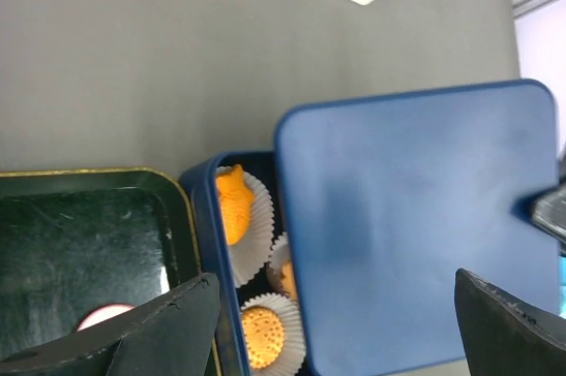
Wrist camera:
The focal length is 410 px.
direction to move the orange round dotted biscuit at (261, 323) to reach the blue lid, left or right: right
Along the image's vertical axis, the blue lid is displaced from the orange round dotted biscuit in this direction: up.
